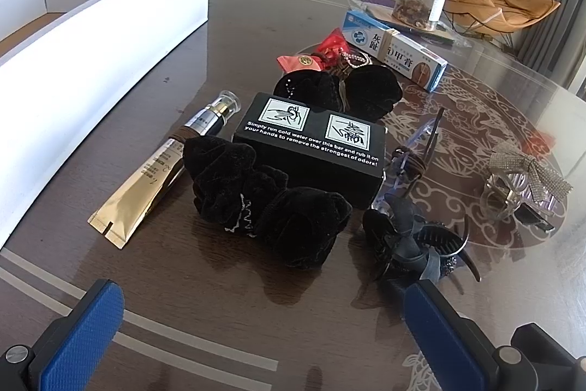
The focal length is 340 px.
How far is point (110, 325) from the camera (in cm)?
9.3
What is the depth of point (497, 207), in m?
0.22
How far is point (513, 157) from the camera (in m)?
0.22
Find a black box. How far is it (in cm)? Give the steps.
Location: (328, 150)
Edges: (239, 125), (383, 171)
Apparent size = √((383 − 239)² + (171 − 125)²) = 151 px
Physical size ≈ 9.8 cm
Distance from the camera = focal length × physical size ÷ apparent size = 340 × 9.8 ÷ 151 = 22.1 cm
